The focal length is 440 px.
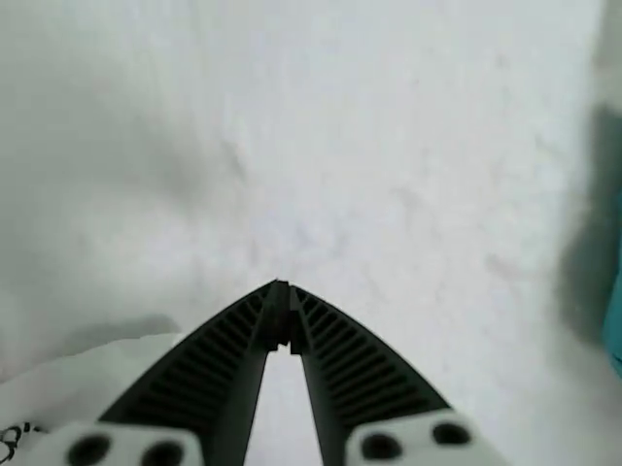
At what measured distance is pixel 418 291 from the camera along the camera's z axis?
17.5cm

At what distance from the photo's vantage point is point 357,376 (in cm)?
9.2

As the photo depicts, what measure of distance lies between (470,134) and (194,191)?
0.097 metres

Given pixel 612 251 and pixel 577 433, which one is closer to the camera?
pixel 612 251

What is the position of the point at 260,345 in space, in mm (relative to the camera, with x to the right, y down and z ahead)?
(-13, 29, 111)

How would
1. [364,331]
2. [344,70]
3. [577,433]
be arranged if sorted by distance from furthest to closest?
1. [577,433]
2. [344,70]
3. [364,331]

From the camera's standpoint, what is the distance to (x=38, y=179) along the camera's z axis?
0.154 m

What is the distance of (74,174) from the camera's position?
15.3 cm

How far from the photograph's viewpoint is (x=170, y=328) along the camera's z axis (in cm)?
18.2

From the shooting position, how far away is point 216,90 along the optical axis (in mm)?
142

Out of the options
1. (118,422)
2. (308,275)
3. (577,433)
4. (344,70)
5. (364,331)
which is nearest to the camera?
(118,422)

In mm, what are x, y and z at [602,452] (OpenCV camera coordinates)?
(144, 109, 215)

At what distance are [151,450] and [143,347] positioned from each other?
0.398 feet

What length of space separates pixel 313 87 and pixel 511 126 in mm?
67

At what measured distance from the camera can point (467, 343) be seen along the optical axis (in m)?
0.186

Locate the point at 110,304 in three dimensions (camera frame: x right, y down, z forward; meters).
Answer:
(-0.080, 0.029, 0.176)

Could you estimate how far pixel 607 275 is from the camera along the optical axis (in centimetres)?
17.2

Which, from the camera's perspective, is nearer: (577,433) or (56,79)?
(56,79)

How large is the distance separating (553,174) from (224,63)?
117 millimetres

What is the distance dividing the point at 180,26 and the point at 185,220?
0.065 m

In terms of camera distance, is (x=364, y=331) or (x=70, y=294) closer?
(x=364, y=331)

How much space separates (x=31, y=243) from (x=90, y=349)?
5.1 cm

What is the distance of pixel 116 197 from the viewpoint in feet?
0.516
